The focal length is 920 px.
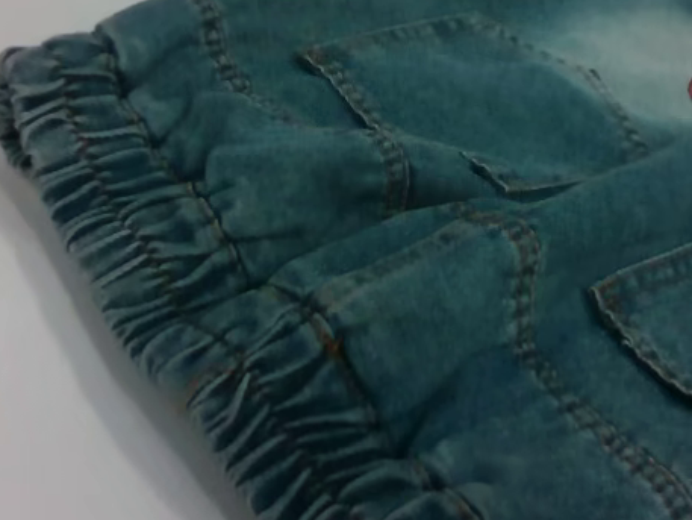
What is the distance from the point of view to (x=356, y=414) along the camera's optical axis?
282mm

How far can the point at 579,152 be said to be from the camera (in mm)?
408

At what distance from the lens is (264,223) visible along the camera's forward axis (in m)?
0.323

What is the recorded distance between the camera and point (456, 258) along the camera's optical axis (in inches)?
12.59

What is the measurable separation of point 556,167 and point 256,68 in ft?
0.443

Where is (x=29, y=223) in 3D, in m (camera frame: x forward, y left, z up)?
(0.324, 0.111, 0.013)

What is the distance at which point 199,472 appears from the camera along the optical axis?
0.935ft

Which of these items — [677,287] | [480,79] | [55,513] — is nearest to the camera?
[55,513]

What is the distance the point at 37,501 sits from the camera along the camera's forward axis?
267 mm

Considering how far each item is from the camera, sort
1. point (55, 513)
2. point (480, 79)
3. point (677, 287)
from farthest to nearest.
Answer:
1. point (480, 79)
2. point (677, 287)
3. point (55, 513)

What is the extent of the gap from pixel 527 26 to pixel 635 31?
0.229 ft

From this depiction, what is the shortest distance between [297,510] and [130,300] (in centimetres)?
8.7

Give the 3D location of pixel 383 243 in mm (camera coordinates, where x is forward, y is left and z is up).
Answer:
(323, -13, 6)

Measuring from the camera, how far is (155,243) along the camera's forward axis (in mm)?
311

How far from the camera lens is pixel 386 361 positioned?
0.290m

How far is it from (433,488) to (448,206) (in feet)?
0.366

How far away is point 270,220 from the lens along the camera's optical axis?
324 millimetres

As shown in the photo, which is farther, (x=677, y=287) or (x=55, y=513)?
(x=677, y=287)

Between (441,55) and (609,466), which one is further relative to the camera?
(441,55)

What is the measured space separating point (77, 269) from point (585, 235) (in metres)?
0.185

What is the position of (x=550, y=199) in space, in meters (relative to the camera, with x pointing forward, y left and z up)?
(0.361, -0.080, 0.024)

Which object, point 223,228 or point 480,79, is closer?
point 223,228

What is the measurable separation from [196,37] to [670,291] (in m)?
0.214
